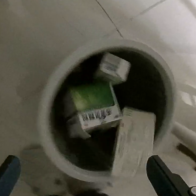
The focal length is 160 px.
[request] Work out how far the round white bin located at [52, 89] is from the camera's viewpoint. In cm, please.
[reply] Maybe 24.8 cm.
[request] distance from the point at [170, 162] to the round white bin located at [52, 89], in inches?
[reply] They're about 29.2 in apart.
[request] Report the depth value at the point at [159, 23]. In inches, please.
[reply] 21.7 in or so.
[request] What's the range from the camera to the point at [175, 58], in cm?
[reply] 60.9 cm or so.
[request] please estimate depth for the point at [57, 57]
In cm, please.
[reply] That's 43.8 cm.
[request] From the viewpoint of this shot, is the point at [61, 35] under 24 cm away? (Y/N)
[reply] N
